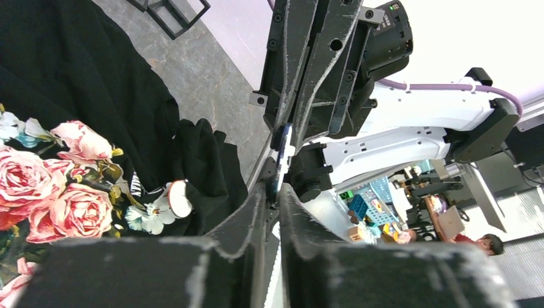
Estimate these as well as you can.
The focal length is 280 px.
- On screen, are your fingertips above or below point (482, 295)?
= above
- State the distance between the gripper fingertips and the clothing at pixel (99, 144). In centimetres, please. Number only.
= 23
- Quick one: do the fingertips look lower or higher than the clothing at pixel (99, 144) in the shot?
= lower
